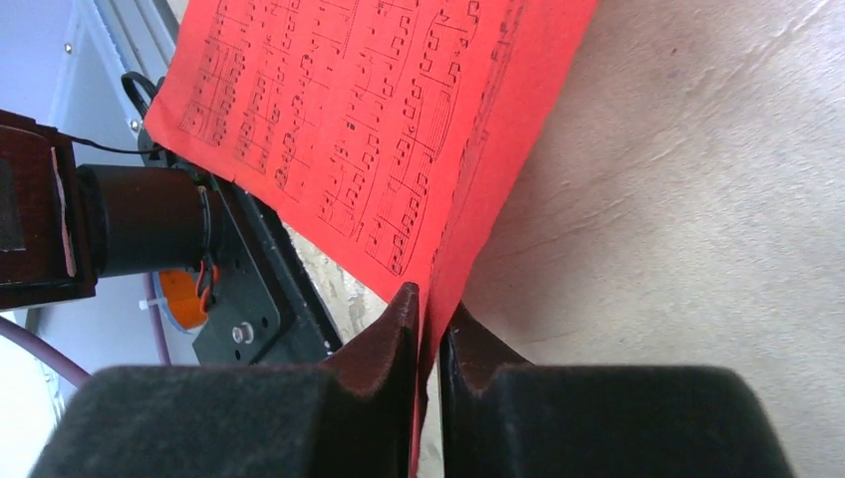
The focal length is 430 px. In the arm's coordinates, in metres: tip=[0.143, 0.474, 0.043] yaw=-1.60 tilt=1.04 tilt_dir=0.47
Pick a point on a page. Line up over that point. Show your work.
Page: at (370, 119)
Where the gripper would land: (466, 283)
Offset right in the image ≈ -0.041 m
Offset up in the image ≈ 0.067 m
Image right, in the arm's axes = (cos(yaw), sin(yaw)) = (cos(-1.60), sin(-1.60)) = (-0.029, -1.000)
Image up, in the arm's axes = (-sin(yaw), cos(yaw)) = (1.000, -0.029)
Move = offset right · image right + offset up · image up = -0.041 · (-0.029, -1.000) + 0.067 · (1.000, -0.029) = (0.068, 0.039) m
Goal = tip + move = (0.143, 0.474) + (0.068, 0.039) = (0.211, 0.513) m
Distance to move = √(0.068² + 0.039²) = 0.078 m
Lined up before moving (within 0.02 m)? 0.078 ≥ 0.02, so no
